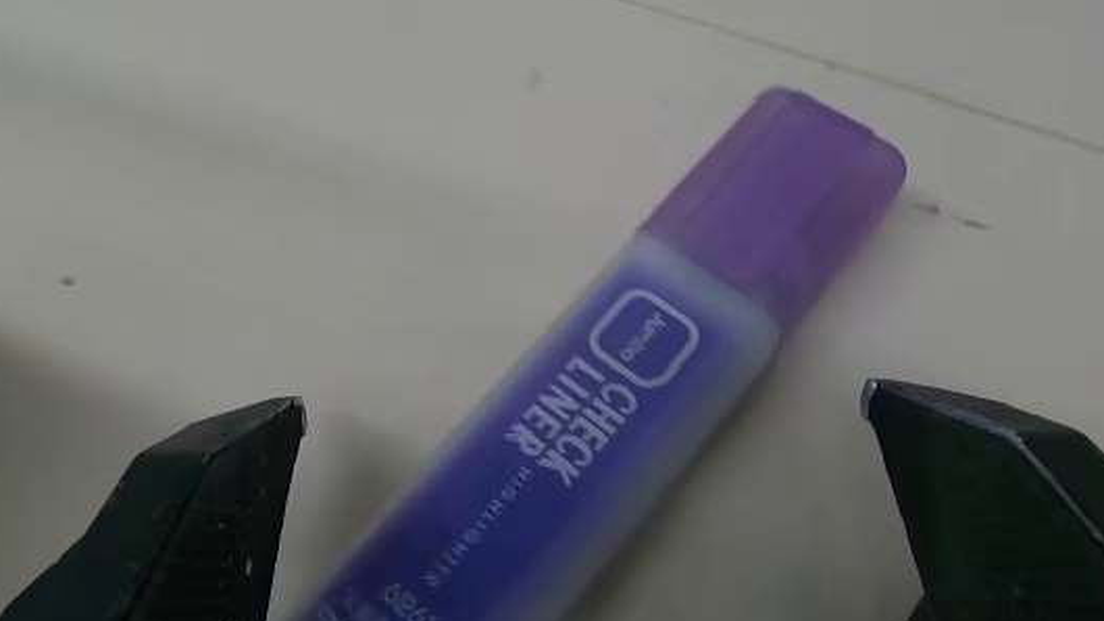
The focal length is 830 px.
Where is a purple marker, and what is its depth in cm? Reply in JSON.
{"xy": [571, 490], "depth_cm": 9.9}
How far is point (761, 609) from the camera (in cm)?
10.3
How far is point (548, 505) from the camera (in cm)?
9.9
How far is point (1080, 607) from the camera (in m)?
0.07
